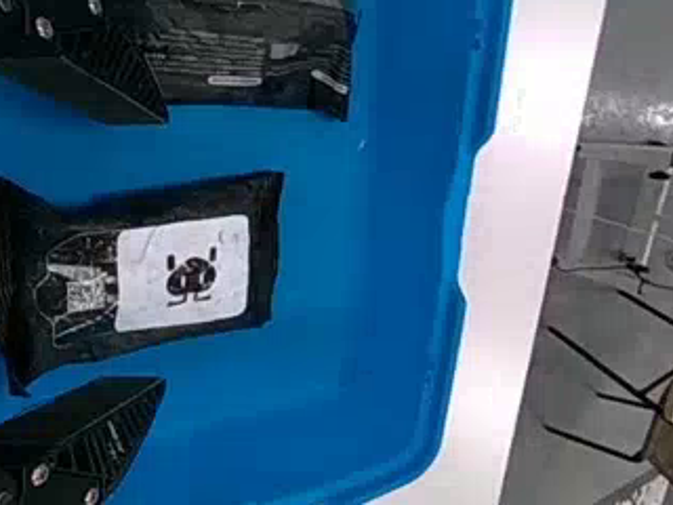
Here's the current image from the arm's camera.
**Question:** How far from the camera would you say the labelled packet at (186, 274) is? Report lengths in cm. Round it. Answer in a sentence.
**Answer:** Along the camera's viewing axis, the labelled packet at (186, 274) is 21 centimetres out.

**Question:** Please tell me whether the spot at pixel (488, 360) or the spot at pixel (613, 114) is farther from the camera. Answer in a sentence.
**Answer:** For the spot at pixel (488, 360) versus the spot at pixel (613, 114), the deeper object is the spot at pixel (613, 114).

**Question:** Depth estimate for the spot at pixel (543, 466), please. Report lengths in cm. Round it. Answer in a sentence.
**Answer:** Relative to the camera, the spot at pixel (543, 466) sits at a depth of 216 centimetres.

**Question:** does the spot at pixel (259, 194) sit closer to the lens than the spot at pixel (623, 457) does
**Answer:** yes

